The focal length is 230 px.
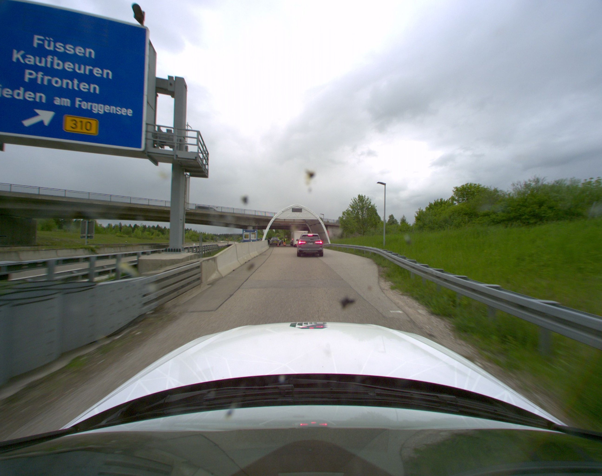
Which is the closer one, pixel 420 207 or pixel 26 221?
pixel 420 207

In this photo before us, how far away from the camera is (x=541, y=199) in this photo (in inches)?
575

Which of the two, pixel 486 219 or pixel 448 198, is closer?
pixel 486 219

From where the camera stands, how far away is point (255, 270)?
10243 mm

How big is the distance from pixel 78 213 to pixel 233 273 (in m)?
46.8

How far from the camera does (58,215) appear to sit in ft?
123

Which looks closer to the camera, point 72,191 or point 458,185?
point 458,185

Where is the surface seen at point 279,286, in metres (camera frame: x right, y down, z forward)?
(-0.79, 1.52, 7.02)

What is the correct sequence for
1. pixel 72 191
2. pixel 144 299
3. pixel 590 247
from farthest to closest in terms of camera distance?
pixel 72 191 → pixel 590 247 → pixel 144 299

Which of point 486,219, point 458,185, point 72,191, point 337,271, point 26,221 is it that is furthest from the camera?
point 26,221

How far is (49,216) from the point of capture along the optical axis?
4032 centimetres

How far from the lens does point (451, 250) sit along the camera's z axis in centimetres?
965

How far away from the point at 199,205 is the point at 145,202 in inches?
339

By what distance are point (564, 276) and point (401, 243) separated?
12.9 metres

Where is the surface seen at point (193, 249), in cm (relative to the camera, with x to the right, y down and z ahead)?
(-892, 102, 1793)

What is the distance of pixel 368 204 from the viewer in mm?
51832

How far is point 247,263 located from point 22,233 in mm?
49947

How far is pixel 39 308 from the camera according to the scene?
257 centimetres

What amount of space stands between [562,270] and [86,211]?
5111cm

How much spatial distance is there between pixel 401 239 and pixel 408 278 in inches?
531

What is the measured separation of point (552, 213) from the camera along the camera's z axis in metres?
13.4

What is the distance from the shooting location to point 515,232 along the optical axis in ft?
32.5

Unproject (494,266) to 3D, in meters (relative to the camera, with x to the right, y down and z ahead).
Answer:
(5.85, 0.90, 6.97)
